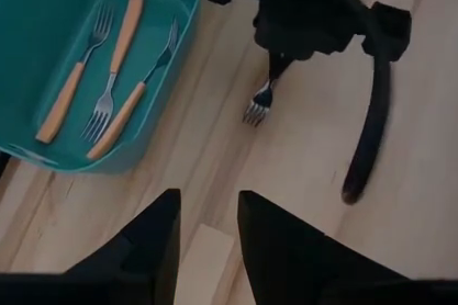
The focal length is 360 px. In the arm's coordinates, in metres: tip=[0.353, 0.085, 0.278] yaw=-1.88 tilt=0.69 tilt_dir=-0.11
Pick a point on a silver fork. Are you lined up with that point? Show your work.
Silver fork: pixel (260, 103)
Spot straight below the gripper: (237, 250)
Gap right in the picture ≈ 0.035 m
Gap up in the picture ≈ 0.161 m
Picture right, in the arm's axes = (cos(yaw), sin(yaw)) = (cos(-1.88), sin(-1.88)) = (-0.304, -0.953)
Picture up, in the arm's axes = (-sin(yaw), cos(yaw)) = (0.953, -0.304)
Move = gap right × picture right + gap up × picture up = 0.035 × (-0.304, -0.953) + 0.161 × (0.953, -0.304) = (0.143, -0.082) m
New position = tip + move = (0.353, 0.085) + (0.143, -0.082) = (0.496, 0.003) m
Distance to move = √(0.143² + (-0.082)²) = 0.165 m
Lined up (within 0.02 m)? 0.165 ≥ 0.02, so no
